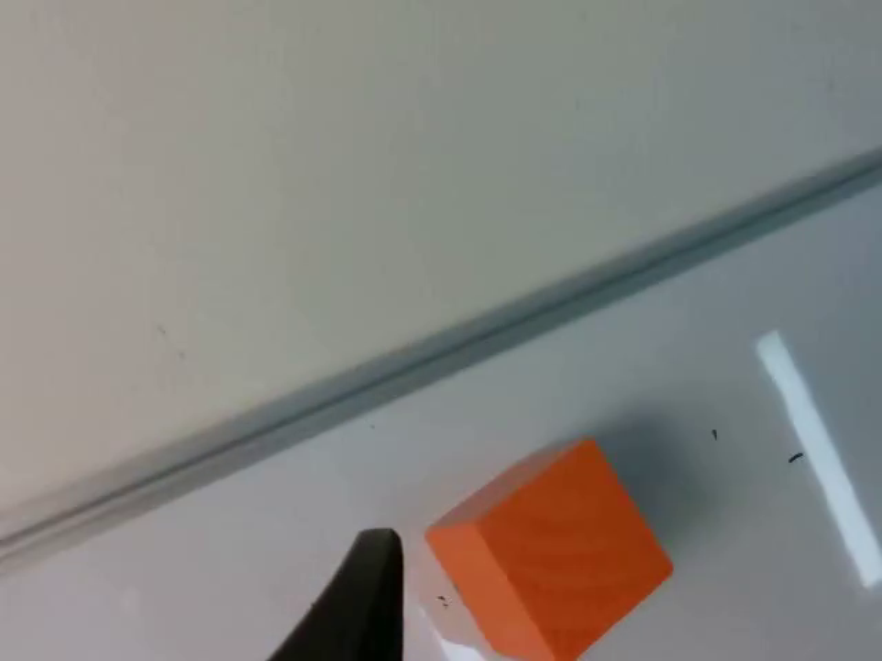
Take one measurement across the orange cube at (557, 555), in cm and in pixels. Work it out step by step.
True size ≈ 6.6 cm
Opposite edges: (468, 611), (636, 507)
Size in pixels = sqrt((636 - 468)^2 + (611 - 507)^2) = 198 px
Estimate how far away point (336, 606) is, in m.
0.089
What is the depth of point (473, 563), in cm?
25.9
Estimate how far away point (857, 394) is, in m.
0.374
